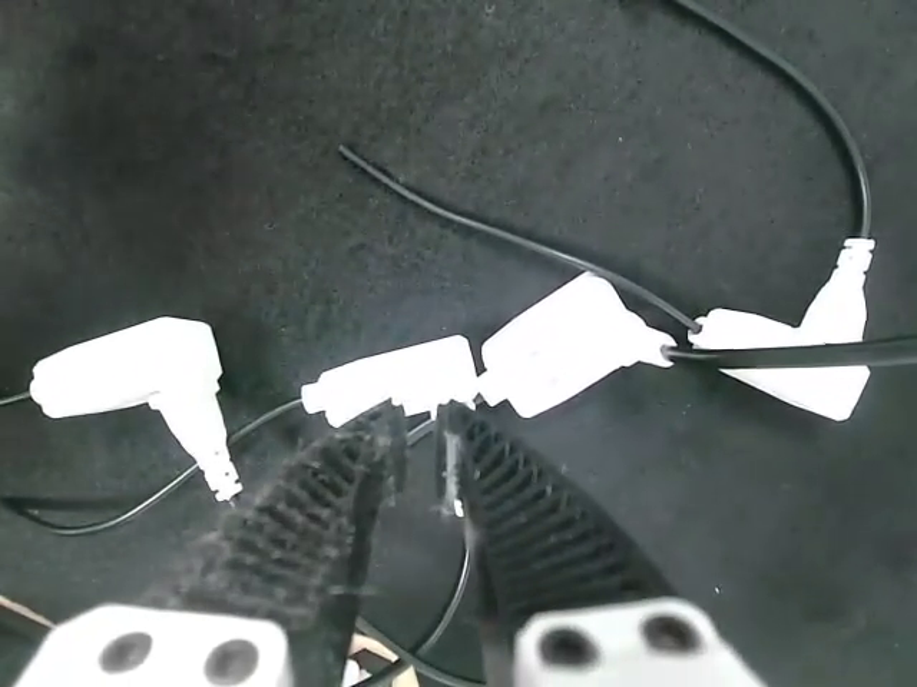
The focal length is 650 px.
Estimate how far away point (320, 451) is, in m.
0.118
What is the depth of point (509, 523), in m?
0.099
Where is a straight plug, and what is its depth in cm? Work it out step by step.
Pixel: (389, 379)
Endpoints: (303, 404), (472, 366)
Size in pixels = √((472 - 303)² + (404 - 366)²) = 173 px
Real size ≈ 5.7 cm
Distance = focal length × real size / size in pixels = 650 × 5.7 / 173 = 21.4 cm
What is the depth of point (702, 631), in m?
0.076
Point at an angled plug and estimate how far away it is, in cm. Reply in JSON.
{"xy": [131, 371], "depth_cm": 19.7}
